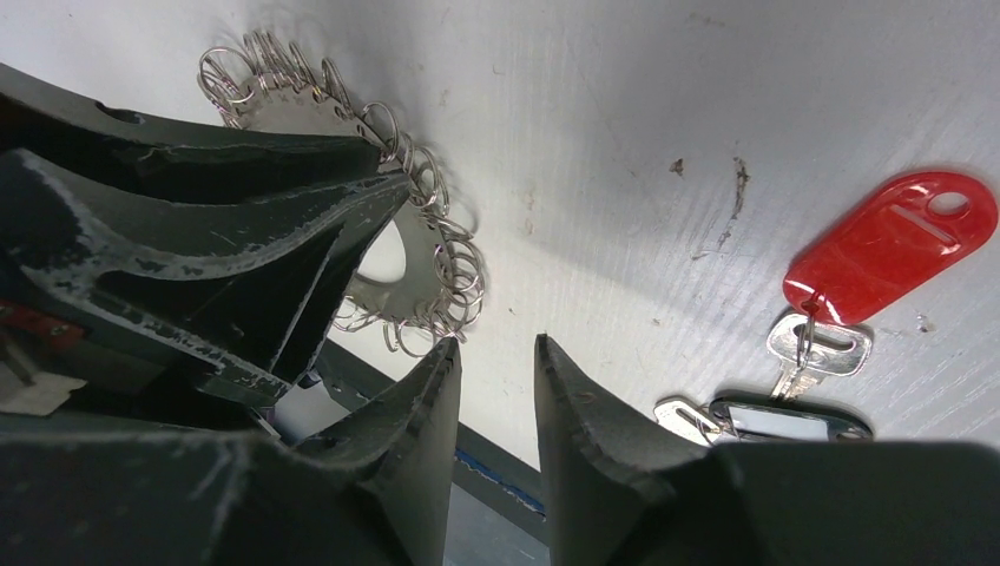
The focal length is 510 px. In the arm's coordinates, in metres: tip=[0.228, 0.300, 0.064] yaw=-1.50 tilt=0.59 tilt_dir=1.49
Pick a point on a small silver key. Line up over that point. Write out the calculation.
Small silver key: pixel (835, 353)
Spot straight below the gripper: (576, 251)
Error right in the picture ≈ 0.084 m
Error up in the picture ≈ 0.000 m
Picture right, in the arm's axes = (cos(yaw), sin(yaw)) = (cos(-1.50), sin(-1.50)) = (0.071, -0.997)
Picture up, in the arm's axes = (-sin(yaw), cos(yaw)) = (0.997, 0.071)
Move = error right * picture right + error up * picture up = 0.084 * (0.071, -0.997) + 0.000 * (0.997, 0.071) = (0.006, -0.084) m
Goal = tip + move = (0.228, 0.300) + (0.006, -0.084) = (0.234, 0.216) m
Length of the move = sqrt(0.006^2 + (-0.084)^2) = 0.084 m
Lined up before the move (within 0.02 m)? 0.084 >= 0.02, so no
